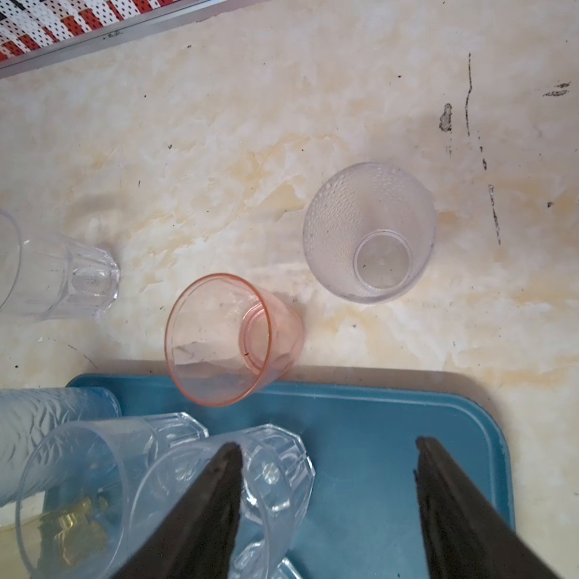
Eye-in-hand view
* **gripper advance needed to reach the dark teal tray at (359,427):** 10.6 cm.
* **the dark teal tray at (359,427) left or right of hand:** Right.
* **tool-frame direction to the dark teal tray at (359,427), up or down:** Down.
